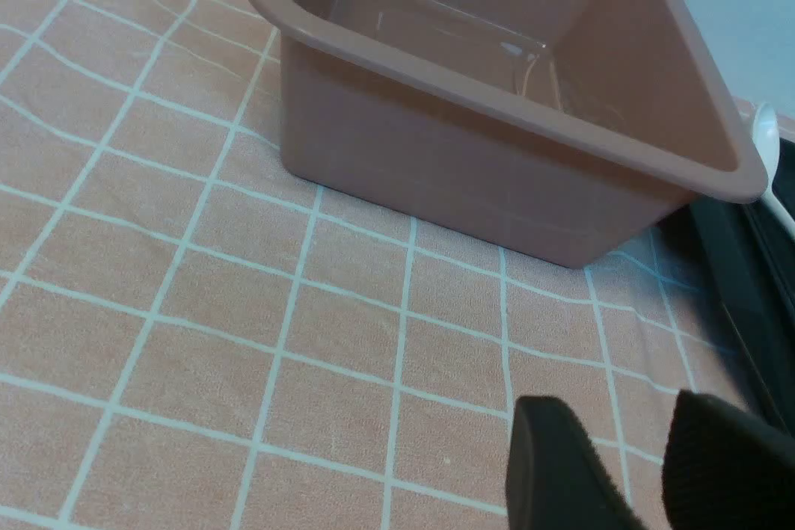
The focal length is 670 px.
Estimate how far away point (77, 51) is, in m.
0.321
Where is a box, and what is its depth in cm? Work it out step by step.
Location: (446, 172)
Edge pixels: (281, 134), (749, 134)
Span in pixels = 749 - 281 = 468 px
True span: about 20.7 cm
Distance = focal length * true span / span in pixels = 670 * 20.7 / 468 = 29.6 cm
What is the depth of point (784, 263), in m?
0.404
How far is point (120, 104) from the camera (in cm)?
30.8
